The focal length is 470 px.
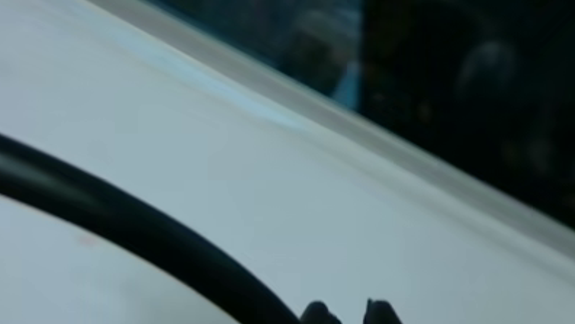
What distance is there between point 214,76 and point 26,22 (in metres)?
0.16

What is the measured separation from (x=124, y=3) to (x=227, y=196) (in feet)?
0.57

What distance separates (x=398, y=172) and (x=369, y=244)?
2.61 inches

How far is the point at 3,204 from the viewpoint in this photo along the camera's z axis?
468mm

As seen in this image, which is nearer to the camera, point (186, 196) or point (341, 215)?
point (341, 215)

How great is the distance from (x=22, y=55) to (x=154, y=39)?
0.384 feet

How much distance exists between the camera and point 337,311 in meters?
0.41

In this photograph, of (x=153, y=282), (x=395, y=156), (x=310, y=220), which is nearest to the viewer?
(x=395, y=156)

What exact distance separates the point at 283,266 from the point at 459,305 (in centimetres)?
15.1

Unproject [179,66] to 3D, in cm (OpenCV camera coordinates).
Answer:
(-8.1, -7.3, 37.5)

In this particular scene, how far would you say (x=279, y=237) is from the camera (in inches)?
15.69

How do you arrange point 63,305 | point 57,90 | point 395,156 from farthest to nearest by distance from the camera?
point 63,305 → point 57,90 → point 395,156

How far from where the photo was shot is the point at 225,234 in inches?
16.22

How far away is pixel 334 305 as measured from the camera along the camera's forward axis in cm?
40.4

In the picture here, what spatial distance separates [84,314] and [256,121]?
10.70 inches

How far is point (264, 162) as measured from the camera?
0.38m

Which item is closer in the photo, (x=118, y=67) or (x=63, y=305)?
(x=118, y=67)

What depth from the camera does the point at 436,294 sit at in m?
0.38

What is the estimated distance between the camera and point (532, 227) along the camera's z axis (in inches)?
13.80

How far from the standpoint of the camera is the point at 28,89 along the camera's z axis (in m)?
0.42

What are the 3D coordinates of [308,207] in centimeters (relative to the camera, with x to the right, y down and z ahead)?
(1.8, 3.6, 38.3)

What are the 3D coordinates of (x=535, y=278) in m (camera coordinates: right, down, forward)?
(0.195, 0.092, 0.349)

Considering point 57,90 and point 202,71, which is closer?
point 202,71
